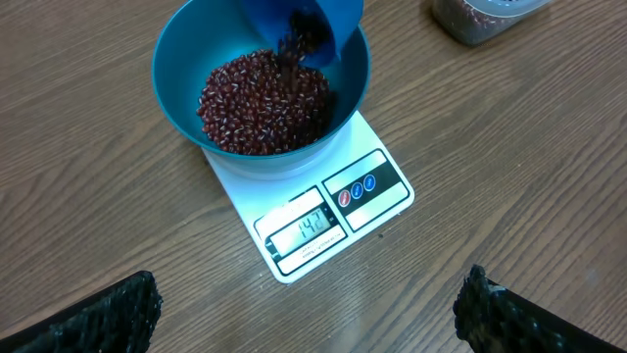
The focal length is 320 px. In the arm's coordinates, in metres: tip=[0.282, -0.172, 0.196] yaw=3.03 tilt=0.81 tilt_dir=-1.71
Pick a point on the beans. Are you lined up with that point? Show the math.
Beans: pixel (263, 102)
Spot straight below the gripper: (305, 294)
Error right in the image: about -0.042 m
Error up in the image: about 0.156 m
Image right, in the arm's axes = (cos(yaw), sin(yaw)) = (cos(3.03), sin(3.03)) = (-0.994, 0.111)
Image up, in the arm's axes = (-sin(yaw), cos(yaw)) = (-0.111, -0.994)
Move = error right * image right + error up * image up = -0.042 * (-0.994, 0.111) + 0.156 * (-0.111, -0.994) = (0.024, -0.160) m
New position = tip + move = (0.282, -0.172) + (0.024, -0.160) = (0.306, -0.332) m
Length of the move = sqrt(0.024^2 + (-0.160)^2) = 0.162 m
Lined up (within 0.02 m)? 0.162 >= 0.02, so no
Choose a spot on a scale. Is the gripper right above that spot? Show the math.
Scale: pixel (236, 181)
Spot straight below the gripper: (305, 294)
Error right in the image: about -0.067 m
Error up in the image: about 0.098 m
Image right, in the arm's axes = (cos(yaw), sin(yaw)) = (cos(3.03), sin(3.03)) = (-0.994, 0.111)
Image up, in the arm's axes = (-sin(yaw), cos(yaw)) = (-0.111, -0.994)
Move = error right * image right + error up * image up = -0.067 * (-0.994, 0.111) + 0.098 * (-0.111, -0.994) = (0.056, -0.105) m
New position = tip + move = (0.282, -0.172) + (0.056, -0.105) = (0.338, -0.277) m
Length of the move = sqrt(0.056^2 + (-0.105)^2) = 0.119 m
Lined up (within 0.02 m)? 0.119 >= 0.02, so no
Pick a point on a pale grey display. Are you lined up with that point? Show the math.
Pale grey display: pixel (305, 230)
Spot straight below the gripper: (305, 294)
Error right in the image: about -0.002 m
Error up in the image: about 0.054 m
Image right, in the arm's axes = (cos(yaw), sin(yaw)) = (cos(3.03), sin(3.03)) = (-0.994, 0.111)
Image up, in the arm's axes = (-sin(yaw), cos(yaw)) = (-0.111, -0.994)
Move = error right * image right + error up * image up = -0.002 * (-0.994, 0.111) + 0.054 * (-0.111, -0.994) = (-0.004, -0.054) m
New position = tip + move = (0.282, -0.172) + (-0.004, -0.054) = (0.278, -0.226) m
Length of the move = sqrt((-0.004)^2 + (-0.054)^2) = 0.054 m
Lined up (within 0.02 m)? 0.054 >= 0.02, so no
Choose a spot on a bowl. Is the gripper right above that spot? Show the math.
Bowl: pixel (177, 89)
Spot straight below the gripper: (305, 294)
Error right in the image: about -0.111 m
Error up in the image: about 0.158 m
Image right, in the arm's axes = (cos(yaw), sin(yaw)) = (cos(3.03), sin(3.03)) = (-0.994, 0.111)
Image up, in the arm's axes = (-sin(yaw), cos(yaw)) = (-0.111, -0.994)
Move = error right * image right + error up * image up = -0.111 * (-0.994, 0.111) + 0.158 * (-0.111, -0.994) = (0.093, -0.169) m
New position = tip + move = (0.282, -0.172) + (0.093, -0.169) = (0.375, -0.341) m
Length of the move = sqrt(0.093^2 + (-0.169)^2) = 0.193 m
Lined up (within 0.02 m)? 0.193 >= 0.02, so no
